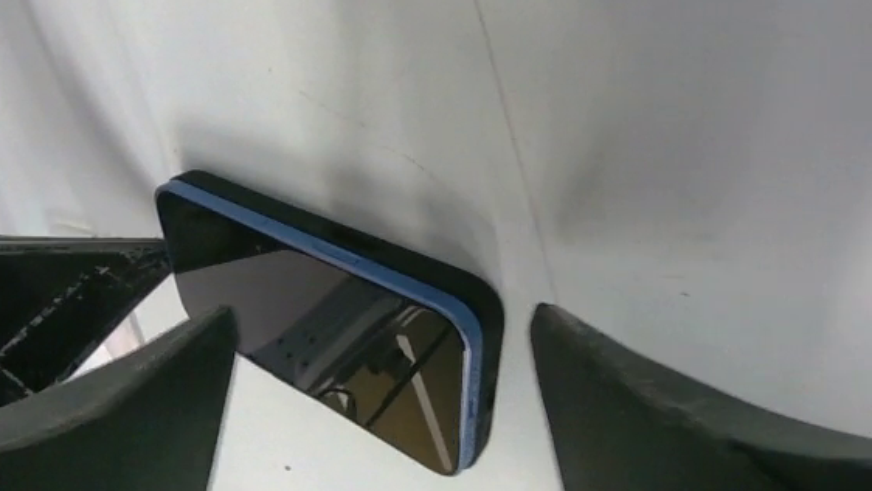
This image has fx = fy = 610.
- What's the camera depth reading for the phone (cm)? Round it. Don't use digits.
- Nineteen centimetres
